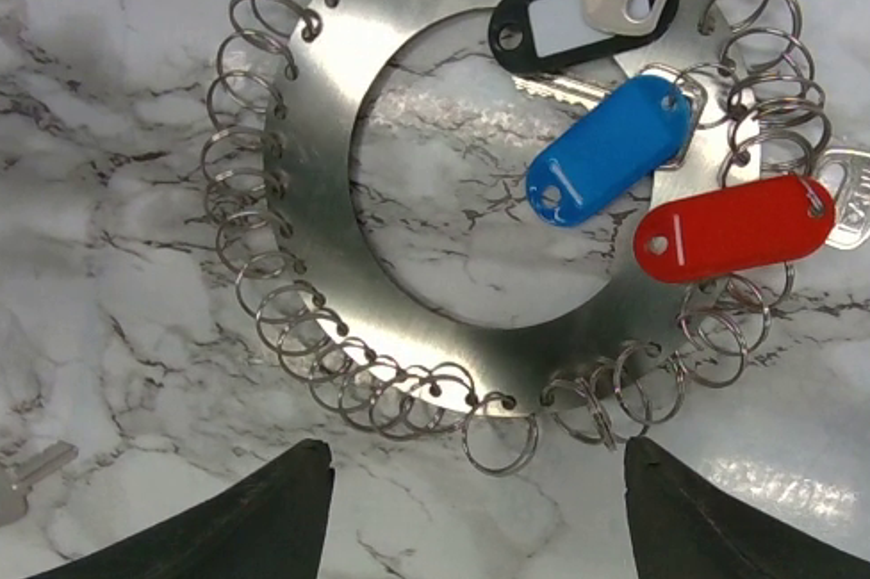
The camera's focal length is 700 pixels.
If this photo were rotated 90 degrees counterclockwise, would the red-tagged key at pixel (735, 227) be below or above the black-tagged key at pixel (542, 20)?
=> above
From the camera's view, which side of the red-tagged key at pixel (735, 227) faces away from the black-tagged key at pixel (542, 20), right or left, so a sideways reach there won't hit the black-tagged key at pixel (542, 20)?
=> right
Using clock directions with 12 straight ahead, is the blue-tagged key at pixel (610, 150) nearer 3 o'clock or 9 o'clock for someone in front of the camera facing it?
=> 9 o'clock
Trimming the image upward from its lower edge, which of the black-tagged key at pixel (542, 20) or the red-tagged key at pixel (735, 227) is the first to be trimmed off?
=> the red-tagged key
